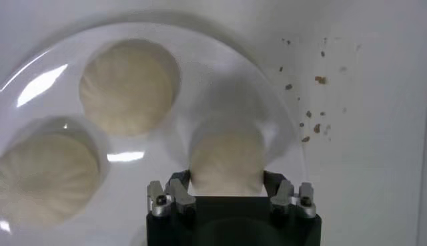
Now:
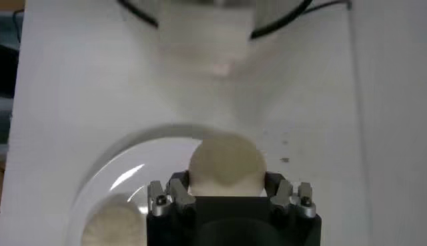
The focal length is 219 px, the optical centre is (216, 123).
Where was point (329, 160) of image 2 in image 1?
[406, 78]
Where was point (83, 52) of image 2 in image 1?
out of view
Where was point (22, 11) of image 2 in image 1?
out of view
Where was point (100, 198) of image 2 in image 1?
[39, 121]
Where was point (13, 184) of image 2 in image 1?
out of view
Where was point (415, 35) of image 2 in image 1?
out of view
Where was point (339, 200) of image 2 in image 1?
[412, 140]
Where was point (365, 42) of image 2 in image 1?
out of view
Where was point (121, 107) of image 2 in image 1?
out of view
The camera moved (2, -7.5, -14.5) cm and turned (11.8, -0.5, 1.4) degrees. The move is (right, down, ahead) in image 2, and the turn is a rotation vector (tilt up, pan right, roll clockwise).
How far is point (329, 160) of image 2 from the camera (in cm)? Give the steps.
Match in image 1: (406, 78)
Lens distortion: small
Corrected for the turn = (406, 78) rotated by (-11.8, 0.5, -1.4) degrees = (404, 119)
Disparity in x = 404 - 329 = 75 px
Pixels from centre = 404 - 216 = 188 px
Depth = (focal length · move right - pixels from centre · move ahead) / disparity = (219 · 2 - 188 · (-14.5)) / 75 = (438 - (-2726)) / 75 = 3164 / 75 = 42.2 cm
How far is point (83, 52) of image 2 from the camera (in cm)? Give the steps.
Match in image 1: out of view, so can't triangulate
Depth ≈ 38.7 cm
